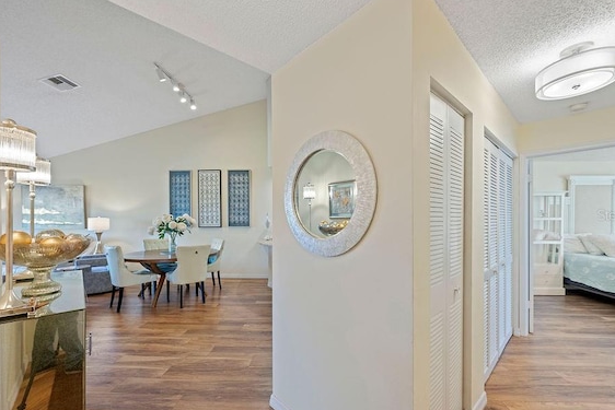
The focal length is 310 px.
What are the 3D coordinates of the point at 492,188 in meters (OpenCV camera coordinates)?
(1.52, -0.13, 2.51)

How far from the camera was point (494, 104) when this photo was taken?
2366mm

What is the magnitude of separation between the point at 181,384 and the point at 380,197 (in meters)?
2.15

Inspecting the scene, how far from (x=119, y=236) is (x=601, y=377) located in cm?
751

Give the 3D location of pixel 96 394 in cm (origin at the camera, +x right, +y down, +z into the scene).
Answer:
(-151, 137, 221)

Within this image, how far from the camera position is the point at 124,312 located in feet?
13.6

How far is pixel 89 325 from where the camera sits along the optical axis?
3.60 meters

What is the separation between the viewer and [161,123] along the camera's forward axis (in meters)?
6.37

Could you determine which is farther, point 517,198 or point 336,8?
point 517,198

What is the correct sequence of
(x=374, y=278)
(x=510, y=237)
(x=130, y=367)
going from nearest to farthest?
(x=374, y=278) → (x=130, y=367) → (x=510, y=237)

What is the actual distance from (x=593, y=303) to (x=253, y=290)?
5230 millimetres

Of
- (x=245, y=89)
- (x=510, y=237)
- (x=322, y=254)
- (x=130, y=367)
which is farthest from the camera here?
(x=245, y=89)

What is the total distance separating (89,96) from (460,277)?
17.7ft

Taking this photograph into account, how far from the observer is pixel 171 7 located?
1.59m

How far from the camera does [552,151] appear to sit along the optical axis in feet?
10.2

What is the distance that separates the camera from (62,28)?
10.6 ft

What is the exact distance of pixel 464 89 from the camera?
5.92 ft

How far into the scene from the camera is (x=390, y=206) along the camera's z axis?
1352mm

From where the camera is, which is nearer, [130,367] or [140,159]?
[130,367]

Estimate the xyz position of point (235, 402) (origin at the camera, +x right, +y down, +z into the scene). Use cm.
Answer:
(-49, 137, 211)

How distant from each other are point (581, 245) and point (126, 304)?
7282 mm

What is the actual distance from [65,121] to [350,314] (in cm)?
598
